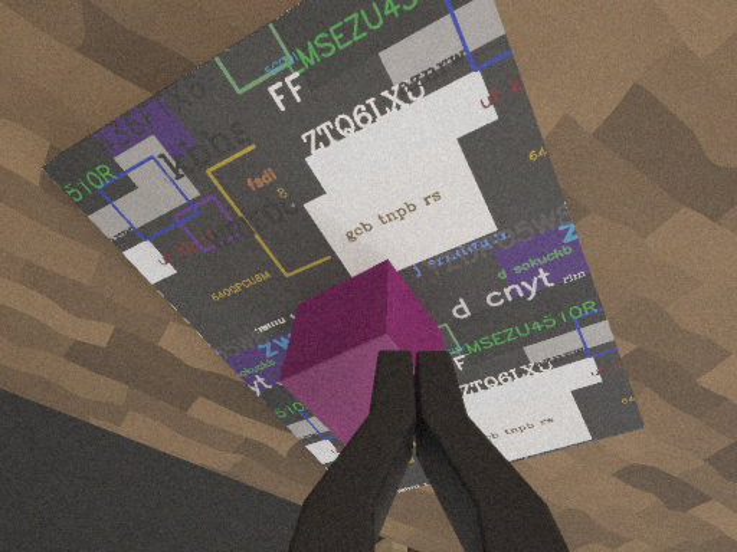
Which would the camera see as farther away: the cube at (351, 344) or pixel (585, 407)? Pixel (585, 407), by depth.
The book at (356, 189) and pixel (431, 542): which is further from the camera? Probably pixel (431, 542).
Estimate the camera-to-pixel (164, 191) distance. Somewhere near 7.0 inches.
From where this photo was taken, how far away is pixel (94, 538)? Pixel (94, 538) sits about 81.4 inches away.
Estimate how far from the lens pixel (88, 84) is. That's 6.7 inches.
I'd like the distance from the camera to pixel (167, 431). Pixel (167, 431) sits about 10.9 inches away.
